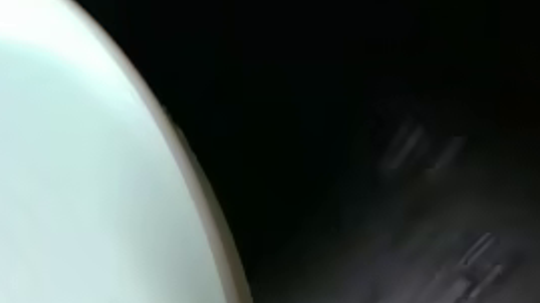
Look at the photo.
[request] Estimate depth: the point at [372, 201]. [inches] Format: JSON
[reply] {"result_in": 6.2}
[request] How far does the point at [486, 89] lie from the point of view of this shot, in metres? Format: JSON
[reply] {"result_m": 0.149}
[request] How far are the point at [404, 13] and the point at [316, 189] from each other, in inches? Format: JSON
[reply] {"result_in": 1.8}
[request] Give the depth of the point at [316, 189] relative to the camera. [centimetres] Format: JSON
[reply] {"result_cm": 16.1}
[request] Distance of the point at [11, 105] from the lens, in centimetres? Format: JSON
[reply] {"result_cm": 14.4}
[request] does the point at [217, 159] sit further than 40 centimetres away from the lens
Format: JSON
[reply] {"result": false}
